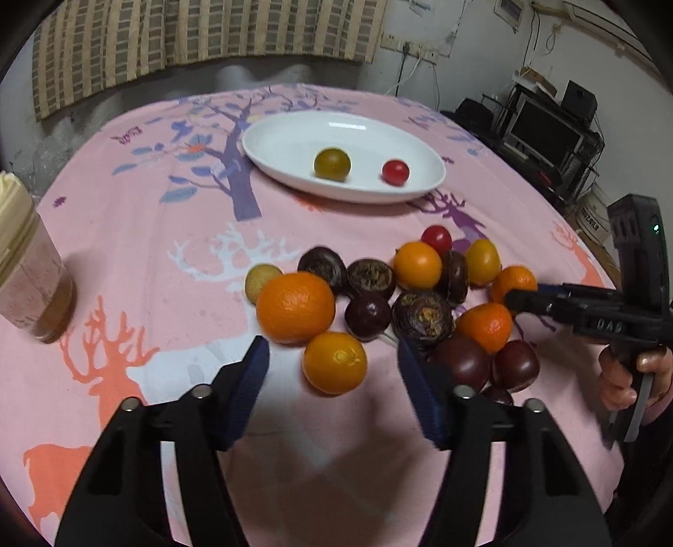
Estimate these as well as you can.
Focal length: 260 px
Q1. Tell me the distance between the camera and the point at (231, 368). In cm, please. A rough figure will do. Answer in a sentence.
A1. It's 9cm away.

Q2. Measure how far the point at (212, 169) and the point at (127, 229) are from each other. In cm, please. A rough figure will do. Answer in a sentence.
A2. That's roughly 12cm.

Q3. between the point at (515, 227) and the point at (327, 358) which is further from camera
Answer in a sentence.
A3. The point at (515, 227) is the more distant one.

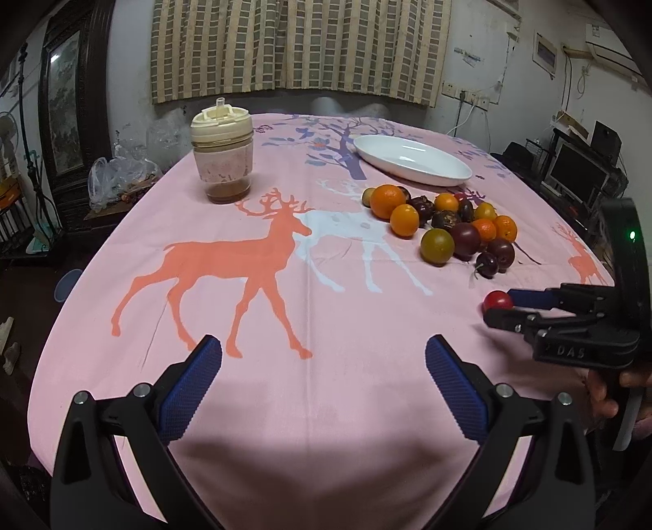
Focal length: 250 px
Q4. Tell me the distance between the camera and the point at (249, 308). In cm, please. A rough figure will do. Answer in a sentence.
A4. It's 19cm away.

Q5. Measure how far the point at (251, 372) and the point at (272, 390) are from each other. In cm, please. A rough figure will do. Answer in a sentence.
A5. That's roughly 2cm.

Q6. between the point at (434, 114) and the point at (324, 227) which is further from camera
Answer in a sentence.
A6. The point at (434, 114) is the more distant one.

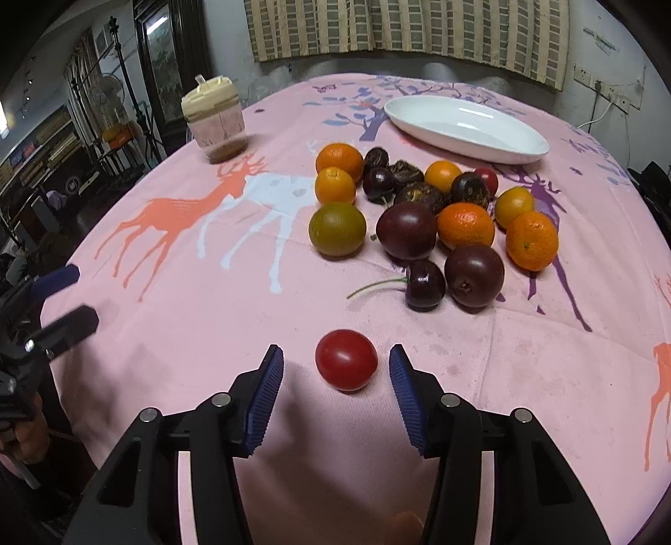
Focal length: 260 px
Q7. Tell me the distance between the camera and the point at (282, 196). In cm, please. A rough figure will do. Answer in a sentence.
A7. It's 24cm away.

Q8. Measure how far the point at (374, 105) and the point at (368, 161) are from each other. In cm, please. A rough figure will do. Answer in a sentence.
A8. That's roughly 27cm.

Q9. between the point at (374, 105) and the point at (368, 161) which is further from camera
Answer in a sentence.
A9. The point at (374, 105) is the more distant one.

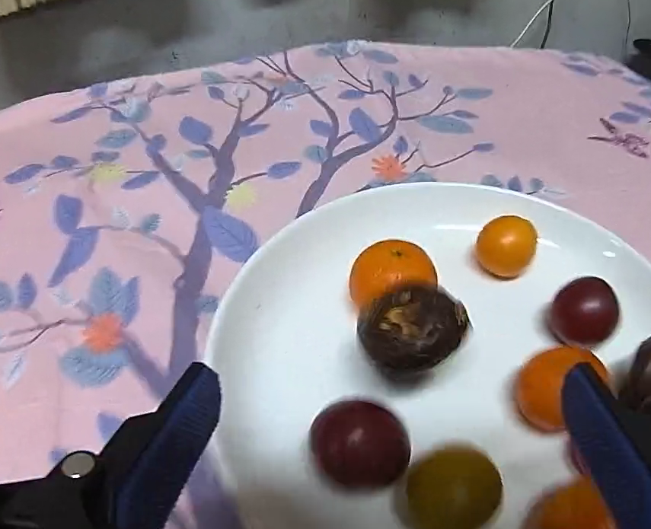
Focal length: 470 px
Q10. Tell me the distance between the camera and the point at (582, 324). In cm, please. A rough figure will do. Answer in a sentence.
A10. It's 21cm away.

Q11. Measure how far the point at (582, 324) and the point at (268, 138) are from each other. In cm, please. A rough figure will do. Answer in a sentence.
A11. That's roughly 27cm.

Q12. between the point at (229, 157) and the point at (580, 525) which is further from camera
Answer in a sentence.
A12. The point at (229, 157) is the more distant one.

